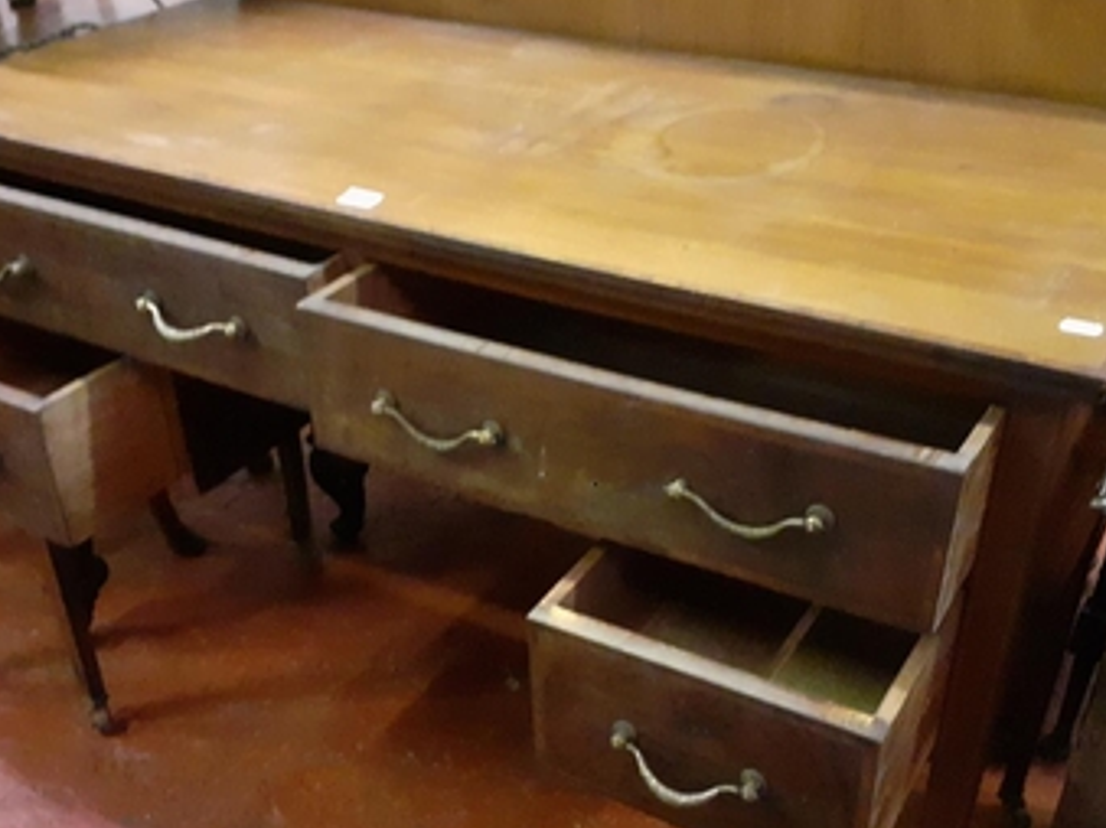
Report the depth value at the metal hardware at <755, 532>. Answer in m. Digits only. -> 1.38
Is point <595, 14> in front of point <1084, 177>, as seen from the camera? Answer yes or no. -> no
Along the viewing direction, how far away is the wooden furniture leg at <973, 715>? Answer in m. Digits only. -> 1.48
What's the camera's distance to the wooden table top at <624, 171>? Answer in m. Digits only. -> 1.57
